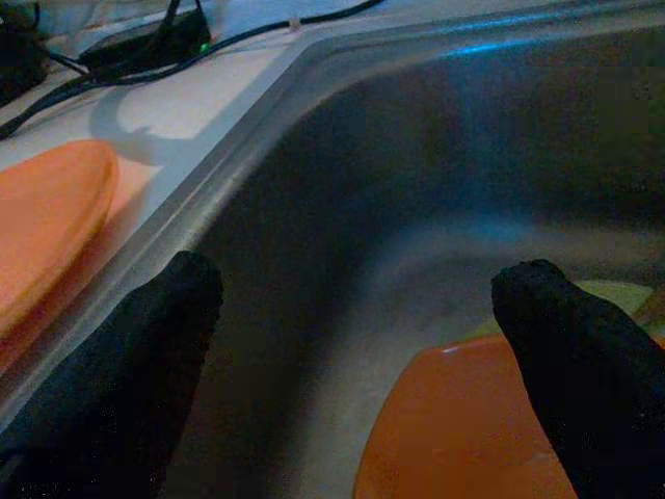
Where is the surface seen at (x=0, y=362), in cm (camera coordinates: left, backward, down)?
(12.4, -15.7, 4.4)

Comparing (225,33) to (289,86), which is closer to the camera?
(289,86)

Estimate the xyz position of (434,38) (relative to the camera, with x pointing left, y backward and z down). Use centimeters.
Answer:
(-7.5, -29.4, -14.6)

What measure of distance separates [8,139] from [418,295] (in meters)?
0.403

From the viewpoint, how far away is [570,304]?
76 millimetres

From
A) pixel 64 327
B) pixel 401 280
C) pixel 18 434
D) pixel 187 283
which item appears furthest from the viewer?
pixel 401 280

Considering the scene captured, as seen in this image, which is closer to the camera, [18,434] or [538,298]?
[18,434]

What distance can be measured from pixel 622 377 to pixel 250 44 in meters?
0.405

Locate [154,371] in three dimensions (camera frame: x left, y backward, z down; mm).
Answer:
(28, -67, 21)

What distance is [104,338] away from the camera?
2.60 inches

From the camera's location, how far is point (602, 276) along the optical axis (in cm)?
31.7

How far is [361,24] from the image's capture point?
0.350 metres

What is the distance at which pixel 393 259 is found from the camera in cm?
37.0

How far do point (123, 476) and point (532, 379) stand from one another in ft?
0.254

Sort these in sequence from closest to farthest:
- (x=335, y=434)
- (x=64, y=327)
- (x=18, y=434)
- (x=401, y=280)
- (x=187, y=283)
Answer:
1. (x=18, y=434)
2. (x=187, y=283)
3. (x=64, y=327)
4. (x=335, y=434)
5. (x=401, y=280)

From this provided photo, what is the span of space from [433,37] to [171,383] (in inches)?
11.80

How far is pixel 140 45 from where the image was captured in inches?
16.52

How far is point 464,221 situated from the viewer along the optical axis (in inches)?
13.96

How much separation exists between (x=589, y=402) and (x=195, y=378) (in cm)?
7.2

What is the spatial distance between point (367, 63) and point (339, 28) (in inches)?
3.35

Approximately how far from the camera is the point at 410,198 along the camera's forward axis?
34.5cm

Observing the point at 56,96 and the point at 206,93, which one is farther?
the point at 56,96

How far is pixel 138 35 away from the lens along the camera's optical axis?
0.413 m
